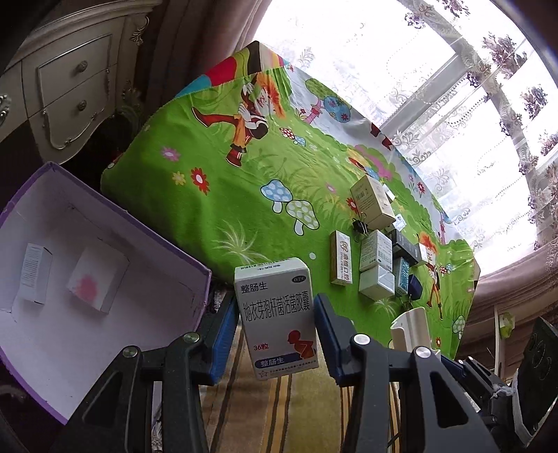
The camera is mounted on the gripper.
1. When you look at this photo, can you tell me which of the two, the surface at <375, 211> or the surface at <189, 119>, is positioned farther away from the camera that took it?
the surface at <375, 211>
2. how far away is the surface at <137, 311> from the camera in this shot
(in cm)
24.0 cm
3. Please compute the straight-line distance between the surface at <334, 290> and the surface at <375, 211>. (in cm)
17.0 cm
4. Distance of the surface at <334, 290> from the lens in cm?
28.4 cm
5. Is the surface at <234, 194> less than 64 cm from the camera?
yes
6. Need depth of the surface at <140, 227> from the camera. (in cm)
19.7 cm
